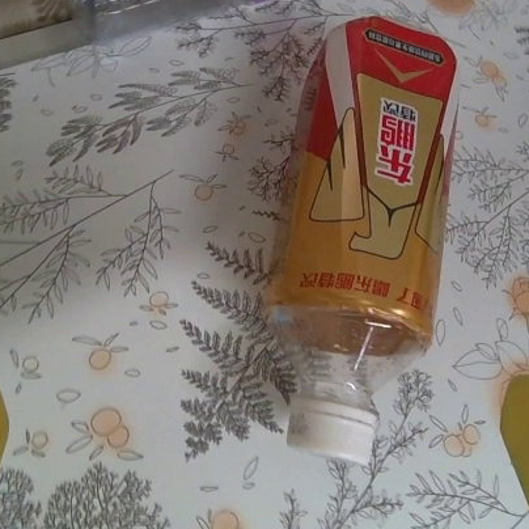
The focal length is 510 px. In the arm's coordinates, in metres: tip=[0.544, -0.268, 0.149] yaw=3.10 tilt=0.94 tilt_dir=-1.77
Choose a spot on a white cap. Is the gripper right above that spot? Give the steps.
White cap: at (328, 430)
Where the gripper would land: (188, 440)
Offset right in the picture ≈ 0.042 m
Offset up in the picture ≈ 0.001 m
Picture right, in the arm's axes = (cos(yaw), sin(yaw)) = (cos(3.10), sin(3.10)) = (-0.999, 0.042)
Picture up, in the arm's axes = (-sin(yaw), cos(yaw)) = (-0.042, -0.999)
Move = offset right * picture right + offset up * picture up = 0.042 * (-0.999, 0.042) + 0.001 * (-0.042, -0.999) = (-0.042, 0.001) m
Goal = tip + move = (0.544, -0.268) + (-0.042, 0.001) = (0.502, -0.267) m
Length of the move = sqrt((-0.042)^2 + 0.001^2) = 0.042 m
Lined up (within 0.02 m)? 0.042 >= 0.02, so no
